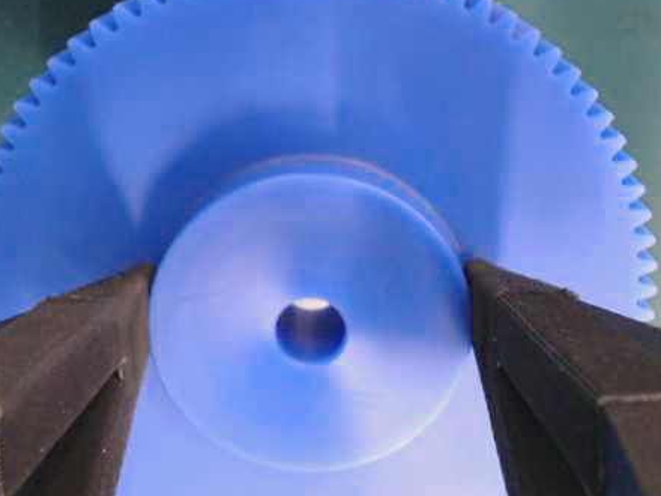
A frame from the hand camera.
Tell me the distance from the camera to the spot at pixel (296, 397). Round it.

6 inches

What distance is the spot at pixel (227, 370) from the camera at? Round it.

6 inches

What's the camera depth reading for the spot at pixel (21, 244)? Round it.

7 inches

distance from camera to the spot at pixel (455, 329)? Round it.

6 inches

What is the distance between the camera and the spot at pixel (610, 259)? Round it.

7 inches

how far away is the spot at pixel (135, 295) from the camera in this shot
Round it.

6 inches

